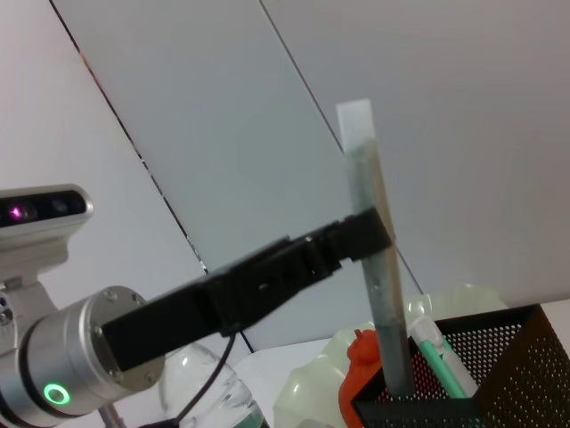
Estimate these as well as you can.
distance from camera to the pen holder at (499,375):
223 mm
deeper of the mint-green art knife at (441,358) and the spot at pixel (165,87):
the spot at pixel (165,87)
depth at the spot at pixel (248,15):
645 mm
